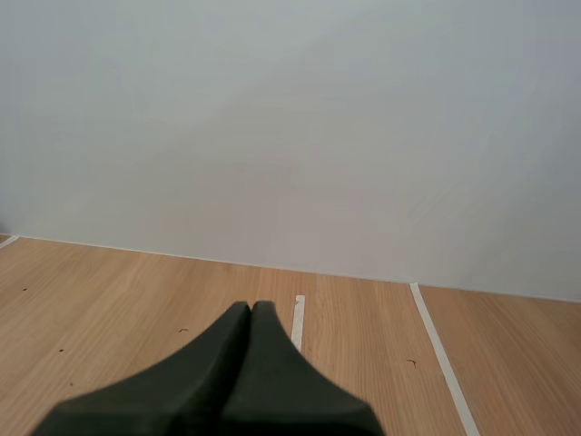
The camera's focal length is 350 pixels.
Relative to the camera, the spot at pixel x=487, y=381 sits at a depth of 37 centimeters.
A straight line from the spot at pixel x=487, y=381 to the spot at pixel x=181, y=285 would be 38 centimeters long.
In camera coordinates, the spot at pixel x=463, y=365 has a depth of 39 centimeters.
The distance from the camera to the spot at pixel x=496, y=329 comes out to 45 centimeters.
